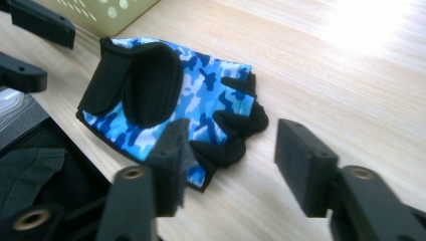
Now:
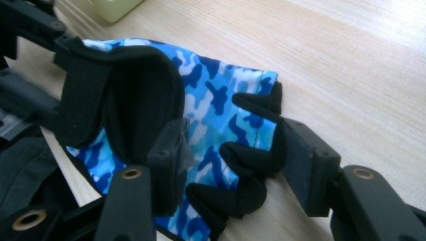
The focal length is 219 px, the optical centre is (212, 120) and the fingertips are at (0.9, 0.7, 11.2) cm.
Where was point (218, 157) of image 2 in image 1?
[212, 121]
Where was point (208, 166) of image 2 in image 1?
[204, 127]
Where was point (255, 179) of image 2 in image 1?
[238, 138]
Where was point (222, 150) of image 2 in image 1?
[214, 116]
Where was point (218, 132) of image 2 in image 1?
[210, 102]
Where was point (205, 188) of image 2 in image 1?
[201, 143]
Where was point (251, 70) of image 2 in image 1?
[233, 63]
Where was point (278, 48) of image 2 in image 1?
[253, 49]
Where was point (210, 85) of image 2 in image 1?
[202, 71]
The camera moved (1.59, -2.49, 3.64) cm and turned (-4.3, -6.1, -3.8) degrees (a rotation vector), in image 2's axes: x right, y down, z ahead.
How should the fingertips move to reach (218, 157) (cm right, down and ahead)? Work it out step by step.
Match in image 1: (212, 121)
Lens distortion: small
With the camera's turn undone = (212, 121) rotated by (4.3, 6.1, 3.8) degrees = (236, 105)
Shift in y = 105 - 157 = -52 px
Pixels from centre = 105 - 120 = -15 px
Depth = (focal length * move down - pixels from centre * move ahead) / shift = (219 * (-2.49) - (-15) * 3.64) / (-52) = (-545.31 - (-54.6)) / (-52) = -490.71 / (-52) = 9.4 cm
Right of the camera = (x - centre x) * depth / focal length = (218 - 212) * 9.4 / 219 = 0.3 cm
Down from the camera = (y - centre y) * depth / focal length = (157 - 120) * 9.4 / 219 = 1.6 cm
Offset = (right, down, depth) - fingertips = (0.3, 1.6, 9.4) - (0.9, 0.7, 11.2) = (-0.6, 0.9, -1.8) cm
Would closing now pinch that exact spot? yes
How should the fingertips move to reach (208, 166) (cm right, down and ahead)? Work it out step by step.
Match in image 1: (204, 127)
Lens distortion: small
With the camera's turn undone = (204, 127) rotated by (4.3, 6.1, 3.8) degrees = (227, 111)
Shift in y = 111 - 166 = -55 px
Pixels from centre = 111 - 120 = -9 px
Depth = (focal length * move down - pixels from centre * move ahead) / shift = (219 * (-2.49) - (-9) * 3.64) / (-55) = (-545.31 - (-32.76)) / (-55) = -512.55 / (-55) = 9.3 cm
Right of the camera = (x - centre x) * depth / focal length = (208 - 212) * 9.3 / 219 = -0.2 cm
Down from the camera = (y - centre y) * depth / focal length = (166 - 120) * 9.3 / 219 = 2.0 cm
Offset = (right, down, depth) - fingertips = (-0.2, 2.0, 9.3) - (0.9, 0.7, 11.2) = (-1.1, 1.3, -1.9) cm
Would closing now pinch that exact spot? yes
